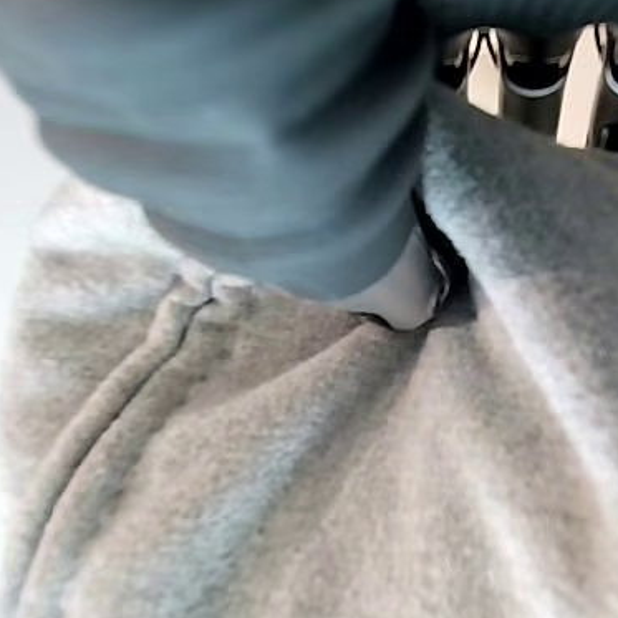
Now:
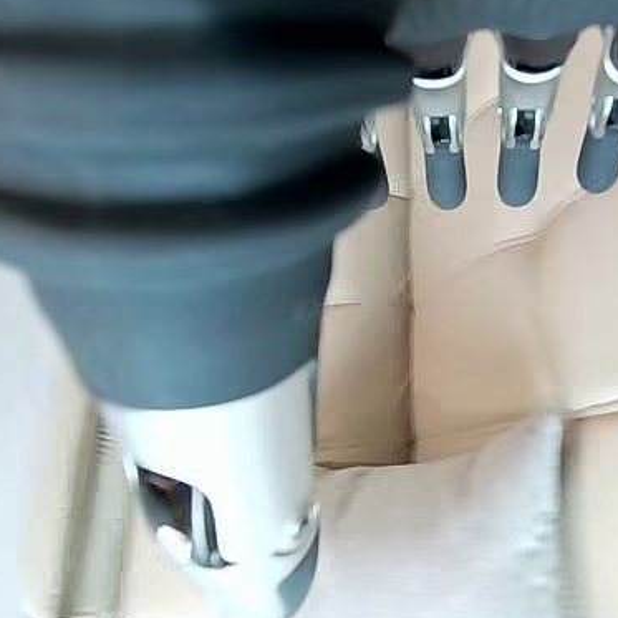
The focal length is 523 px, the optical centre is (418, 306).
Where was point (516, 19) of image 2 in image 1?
on the gripper
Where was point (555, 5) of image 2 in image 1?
on the gripper
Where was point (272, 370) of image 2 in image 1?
on the gripper
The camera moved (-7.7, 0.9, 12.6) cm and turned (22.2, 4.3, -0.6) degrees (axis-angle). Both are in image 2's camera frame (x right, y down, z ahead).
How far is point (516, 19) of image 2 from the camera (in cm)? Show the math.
Same point in image 1: it moves with the camera, so can't triangulate
Estimated depth ~ 7.6 cm
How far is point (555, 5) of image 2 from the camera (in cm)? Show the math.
Same point in image 1: it moves with the camera, so can't triangulate
Estimated depth ~ 7.3 cm
